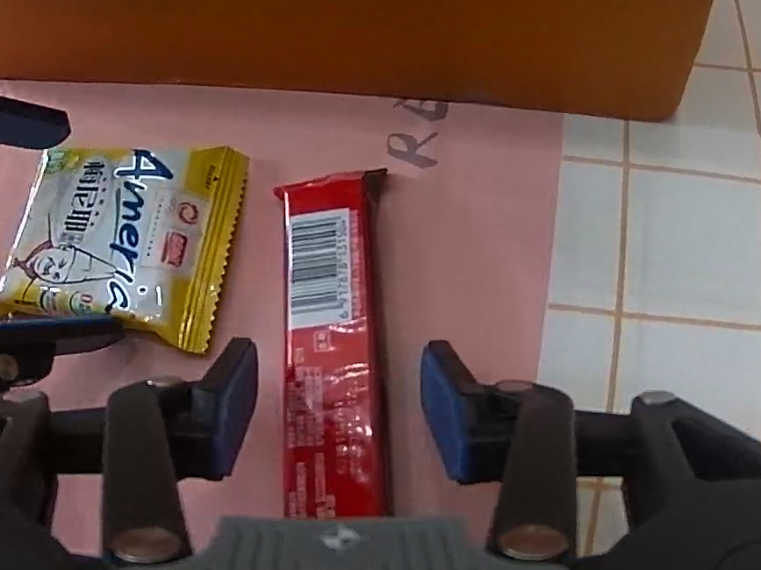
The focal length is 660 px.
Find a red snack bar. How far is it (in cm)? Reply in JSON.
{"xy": [333, 377], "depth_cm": 14.2}
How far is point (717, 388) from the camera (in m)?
0.153
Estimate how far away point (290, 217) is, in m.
0.169
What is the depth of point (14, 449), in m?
0.072
